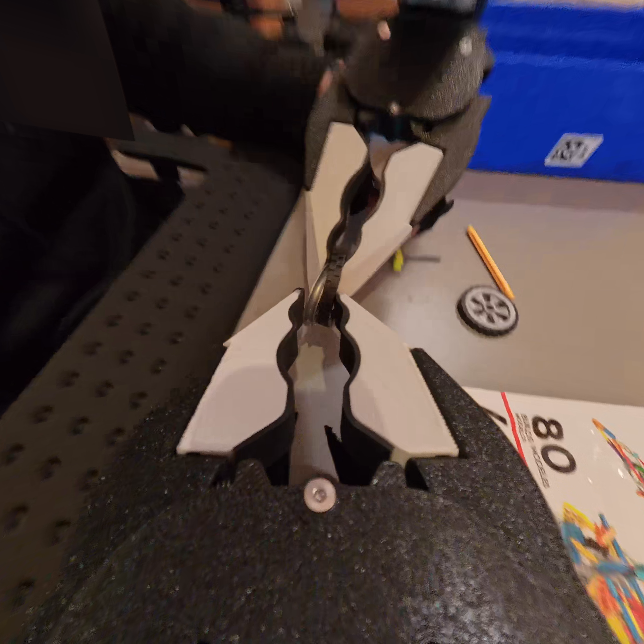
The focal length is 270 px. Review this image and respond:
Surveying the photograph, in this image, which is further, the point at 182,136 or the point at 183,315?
the point at 182,136

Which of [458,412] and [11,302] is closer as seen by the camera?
[458,412]

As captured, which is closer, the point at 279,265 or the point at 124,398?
the point at 124,398

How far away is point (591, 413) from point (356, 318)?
18.5 cm

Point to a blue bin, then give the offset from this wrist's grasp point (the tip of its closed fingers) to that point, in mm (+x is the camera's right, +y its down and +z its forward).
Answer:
[557,87], offset (214, -199, 94)

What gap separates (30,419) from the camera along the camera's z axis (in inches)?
6.04

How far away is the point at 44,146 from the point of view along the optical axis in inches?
8.55

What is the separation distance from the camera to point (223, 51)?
0.854 ft

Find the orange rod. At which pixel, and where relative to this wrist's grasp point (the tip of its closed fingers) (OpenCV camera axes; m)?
(489, 261), offset (0.150, -0.040, 0.090)

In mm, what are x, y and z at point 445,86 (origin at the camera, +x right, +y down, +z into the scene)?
(63, -120, 138)

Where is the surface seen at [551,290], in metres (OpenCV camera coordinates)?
(0.199, -0.028, 0.235)

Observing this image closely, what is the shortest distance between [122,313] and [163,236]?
0.077 metres

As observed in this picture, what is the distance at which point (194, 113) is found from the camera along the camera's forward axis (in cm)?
29.7

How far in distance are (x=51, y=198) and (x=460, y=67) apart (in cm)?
31.5

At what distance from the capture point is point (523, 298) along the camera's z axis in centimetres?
23.0

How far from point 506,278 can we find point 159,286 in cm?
29.0

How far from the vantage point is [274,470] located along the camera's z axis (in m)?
0.159

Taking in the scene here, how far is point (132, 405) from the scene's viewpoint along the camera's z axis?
0.160 meters

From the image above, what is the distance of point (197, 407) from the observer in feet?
0.239
